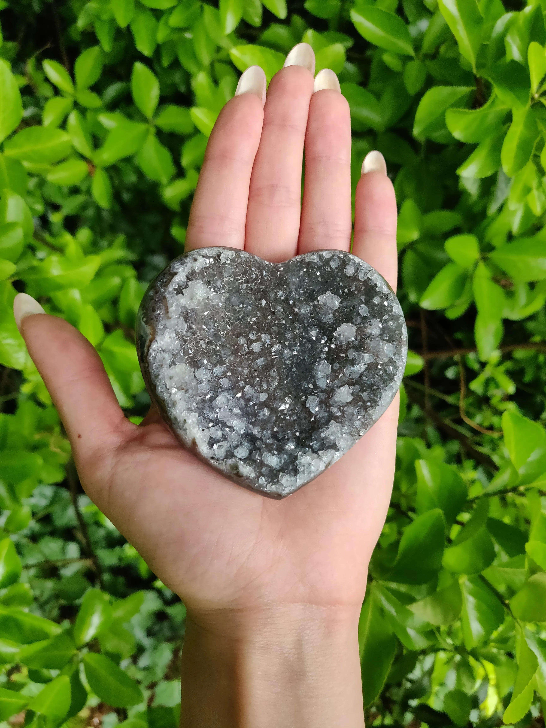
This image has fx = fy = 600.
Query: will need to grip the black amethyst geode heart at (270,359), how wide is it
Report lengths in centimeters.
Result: approximately 8.3 cm
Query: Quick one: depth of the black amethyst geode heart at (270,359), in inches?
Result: approximately 7.4 in
